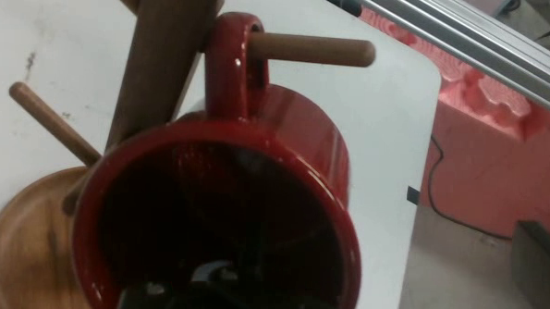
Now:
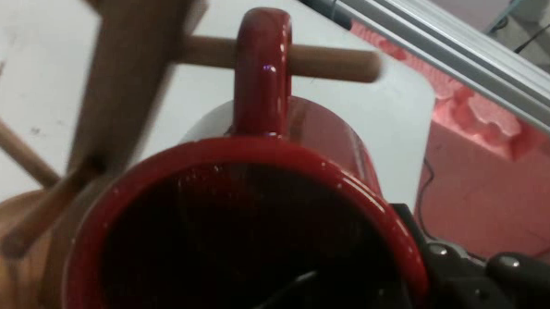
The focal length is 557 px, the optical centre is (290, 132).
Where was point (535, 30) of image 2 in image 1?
[548, 12]
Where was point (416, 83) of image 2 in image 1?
[422, 66]
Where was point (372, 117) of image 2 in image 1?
[380, 99]
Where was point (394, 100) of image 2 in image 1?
[401, 82]
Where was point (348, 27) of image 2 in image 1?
[357, 13]
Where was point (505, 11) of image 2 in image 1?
out of view
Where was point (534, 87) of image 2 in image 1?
[542, 67]
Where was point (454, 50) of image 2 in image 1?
[461, 33]
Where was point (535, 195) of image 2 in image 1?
[546, 174]
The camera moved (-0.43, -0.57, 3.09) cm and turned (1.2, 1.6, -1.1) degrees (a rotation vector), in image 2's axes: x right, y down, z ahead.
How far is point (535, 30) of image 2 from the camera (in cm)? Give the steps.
Same point in image 1: (548, 12)
Lens distortion: small
Without the rotation = (548, 12) rotated by (-1.2, -1.6, 1.1) degrees = (530, 30)
Parallax in x = 530 − 535 = -5 px, too small to triangulate
Estimated depth ≈ 194.7 cm
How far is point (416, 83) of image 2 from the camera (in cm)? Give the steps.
Same point in image 1: (422, 66)
Lens distortion: small
Without the rotation = (422, 66) rotated by (-1.2, -1.6, 1.1) degrees = (407, 81)
Parallax in x = 407 − 416 = -9 px, too small to triangulate
Estimated depth ≈ 64.9 cm
